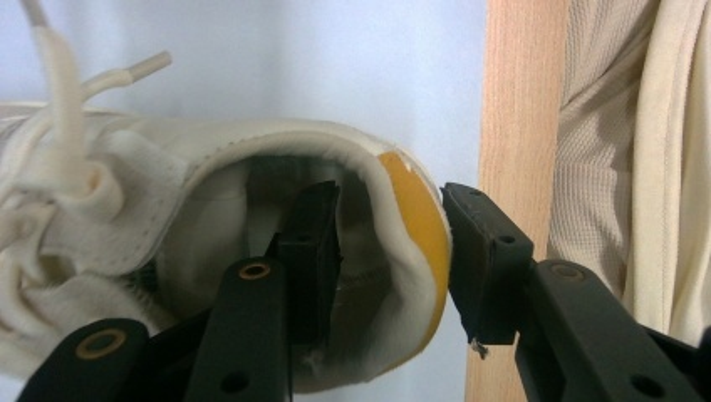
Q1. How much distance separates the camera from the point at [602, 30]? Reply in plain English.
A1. 19.8cm, roughly.

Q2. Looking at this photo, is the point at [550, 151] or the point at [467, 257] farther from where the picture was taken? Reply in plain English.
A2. The point at [550, 151] is deeper.

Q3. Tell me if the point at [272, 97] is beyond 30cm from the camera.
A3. Nope

